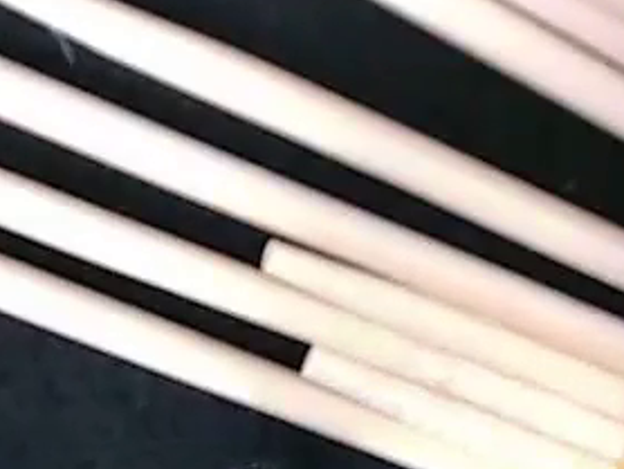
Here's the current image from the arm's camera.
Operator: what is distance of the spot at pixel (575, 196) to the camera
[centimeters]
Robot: 12
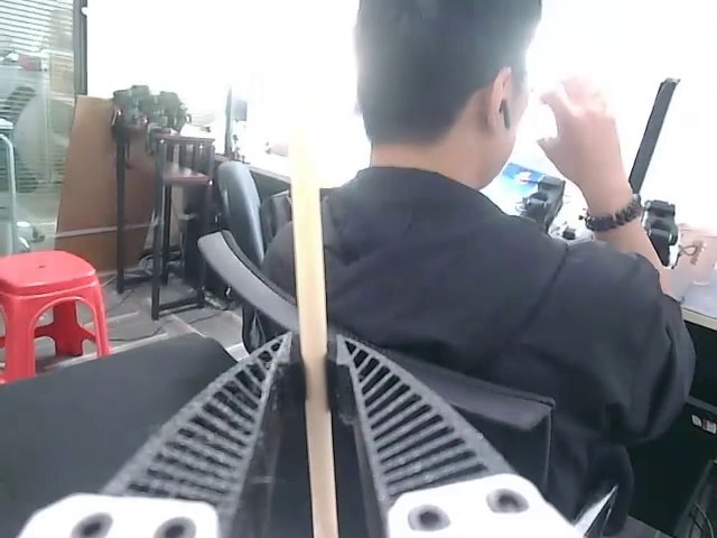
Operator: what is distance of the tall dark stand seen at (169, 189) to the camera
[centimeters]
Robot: 117
